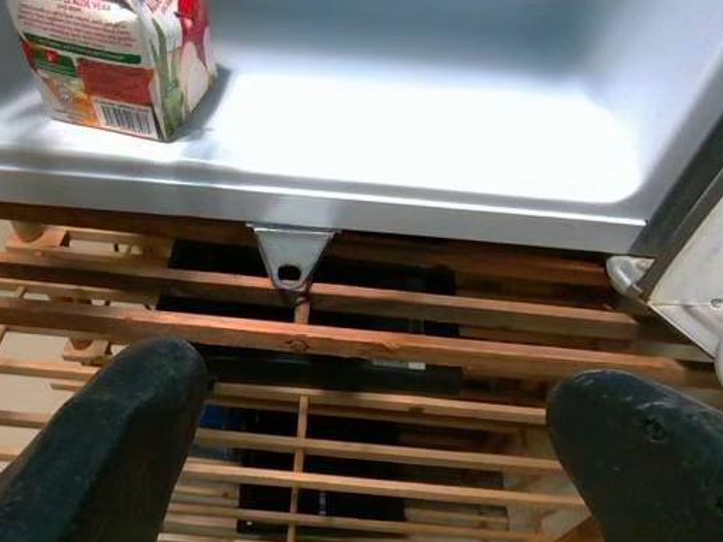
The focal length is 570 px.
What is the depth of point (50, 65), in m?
0.265
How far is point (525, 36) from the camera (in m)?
0.382
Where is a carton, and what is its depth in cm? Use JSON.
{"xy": [119, 64], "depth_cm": 25.7}
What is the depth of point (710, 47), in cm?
23.6
